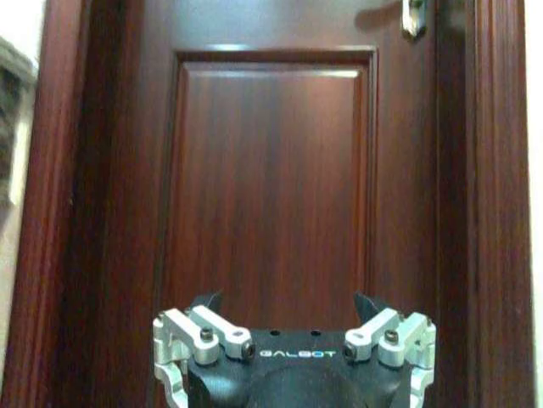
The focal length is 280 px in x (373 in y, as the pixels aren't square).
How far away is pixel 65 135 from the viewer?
0.49m

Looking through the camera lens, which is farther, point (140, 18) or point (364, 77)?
point (140, 18)

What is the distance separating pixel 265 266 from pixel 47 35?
0.52m

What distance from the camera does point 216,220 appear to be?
1.850 ft

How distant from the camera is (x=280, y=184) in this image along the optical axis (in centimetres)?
55.9

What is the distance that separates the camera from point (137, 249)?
0.57 metres

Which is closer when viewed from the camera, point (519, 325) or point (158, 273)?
point (519, 325)

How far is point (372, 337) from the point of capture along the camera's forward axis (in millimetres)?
127

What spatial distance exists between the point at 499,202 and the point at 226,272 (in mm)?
464

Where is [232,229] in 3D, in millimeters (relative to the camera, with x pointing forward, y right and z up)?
(560, -88, -37)

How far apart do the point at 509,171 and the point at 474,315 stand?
168 mm

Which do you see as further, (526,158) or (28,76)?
(28,76)

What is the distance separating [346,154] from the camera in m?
0.55

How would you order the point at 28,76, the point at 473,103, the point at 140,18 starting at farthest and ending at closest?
the point at 140,18 → the point at 28,76 → the point at 473,103

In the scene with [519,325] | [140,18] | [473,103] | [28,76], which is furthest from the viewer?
[140,18]

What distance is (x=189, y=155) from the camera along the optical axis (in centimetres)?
58.0

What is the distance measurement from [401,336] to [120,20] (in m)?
0.70

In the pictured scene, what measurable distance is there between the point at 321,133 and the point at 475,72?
0.26 meters

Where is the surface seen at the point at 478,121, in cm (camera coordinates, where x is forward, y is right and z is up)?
(42.5, 31.4, 9.7)

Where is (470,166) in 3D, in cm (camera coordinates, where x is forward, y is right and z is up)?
(43.0, 30.6, 4.6)

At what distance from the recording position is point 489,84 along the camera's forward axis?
0.42 meters

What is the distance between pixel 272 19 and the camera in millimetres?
590

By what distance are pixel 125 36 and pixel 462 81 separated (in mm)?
675
